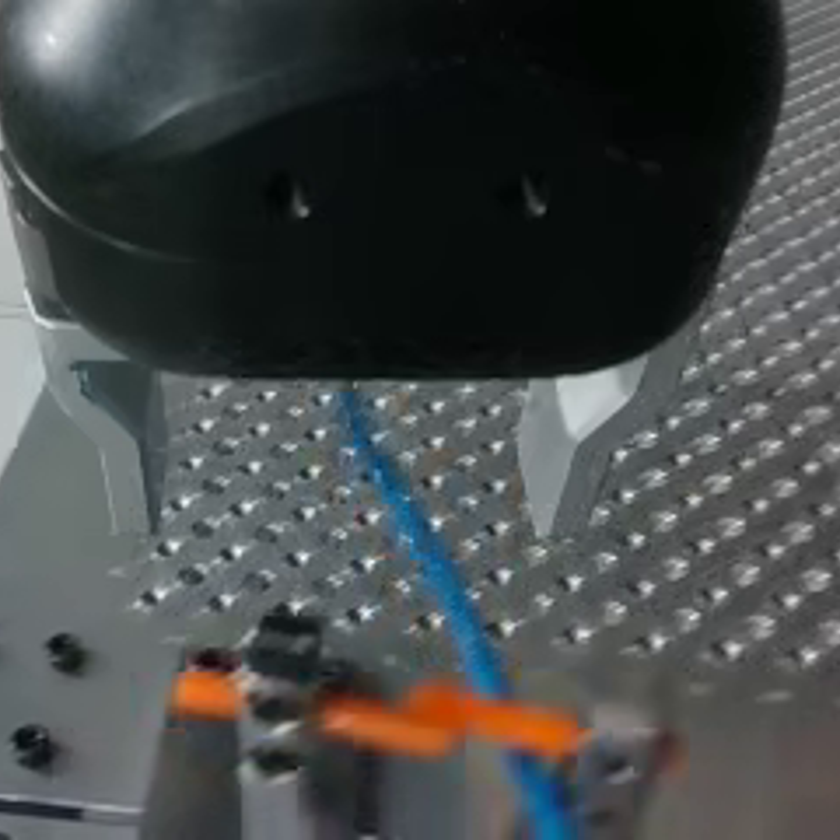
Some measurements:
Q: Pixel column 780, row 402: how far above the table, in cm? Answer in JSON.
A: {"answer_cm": 0.0}
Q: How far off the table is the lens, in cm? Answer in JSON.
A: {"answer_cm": 23.3}
